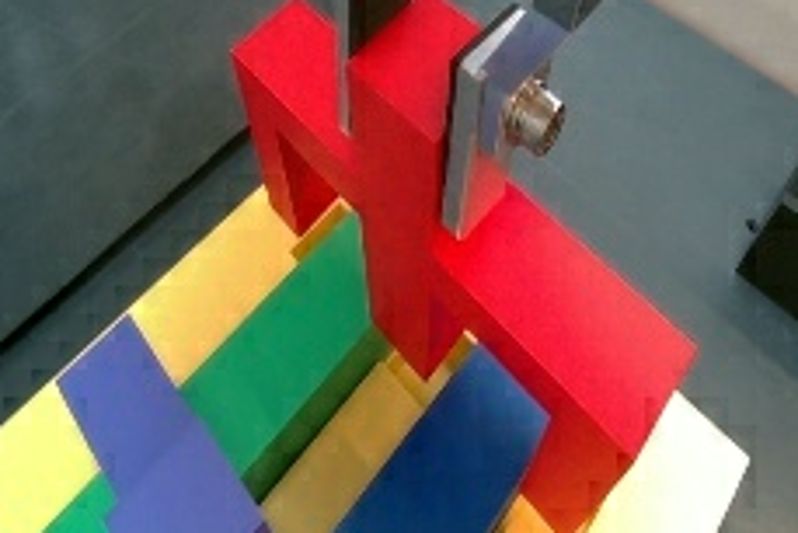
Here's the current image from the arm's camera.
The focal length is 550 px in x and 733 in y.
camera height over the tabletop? approximately 10.6 inches
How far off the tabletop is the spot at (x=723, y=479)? approximately 2.1 inches
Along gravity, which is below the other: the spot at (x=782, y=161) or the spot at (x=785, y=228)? the spot at (x=782, y=161)
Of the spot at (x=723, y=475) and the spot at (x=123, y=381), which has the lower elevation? the spot at (x=723, y=475)
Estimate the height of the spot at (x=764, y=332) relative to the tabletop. approximately 0.0 inches
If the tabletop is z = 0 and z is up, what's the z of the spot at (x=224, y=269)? approximately 2.1 inches
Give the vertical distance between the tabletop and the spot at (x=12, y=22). approximately 3.4 inches
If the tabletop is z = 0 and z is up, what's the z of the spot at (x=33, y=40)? approximately 3.1 inches
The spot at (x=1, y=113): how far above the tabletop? approximately 2.6 inches
